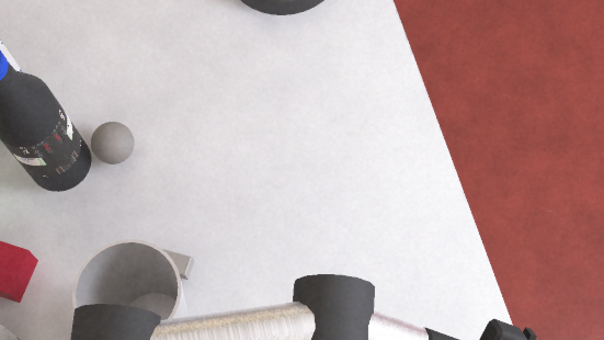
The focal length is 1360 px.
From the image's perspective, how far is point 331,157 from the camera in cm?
129.1

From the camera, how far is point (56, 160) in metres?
1.243

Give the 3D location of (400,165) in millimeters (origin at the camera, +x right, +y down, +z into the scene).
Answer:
(93, -5, 1281)

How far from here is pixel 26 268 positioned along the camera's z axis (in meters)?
1.262

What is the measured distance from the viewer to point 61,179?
1.280 m

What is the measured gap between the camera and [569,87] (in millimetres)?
2163

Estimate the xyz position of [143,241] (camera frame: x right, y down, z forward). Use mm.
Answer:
(-134, 61, 1159)

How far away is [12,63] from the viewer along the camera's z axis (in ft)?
4.253

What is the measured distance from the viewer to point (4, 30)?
137.3cm

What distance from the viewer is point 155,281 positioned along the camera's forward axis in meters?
1.231

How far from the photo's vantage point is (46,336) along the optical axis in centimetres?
125.7

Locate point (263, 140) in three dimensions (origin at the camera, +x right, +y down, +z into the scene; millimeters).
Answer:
(-36, -28, 1304)
